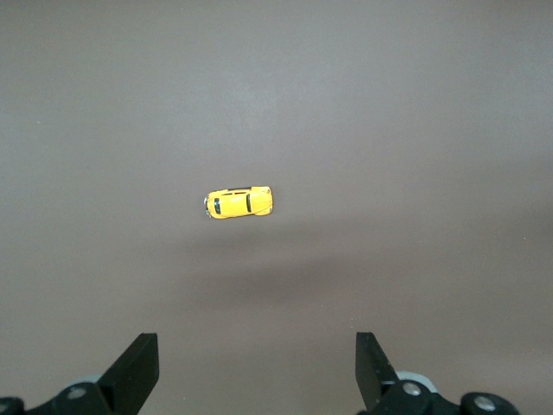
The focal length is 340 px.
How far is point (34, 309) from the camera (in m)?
0.58
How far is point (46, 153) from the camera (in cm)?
53.4
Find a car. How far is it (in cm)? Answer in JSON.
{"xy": [237, 202], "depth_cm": 53.3}
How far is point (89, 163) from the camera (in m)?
0.54
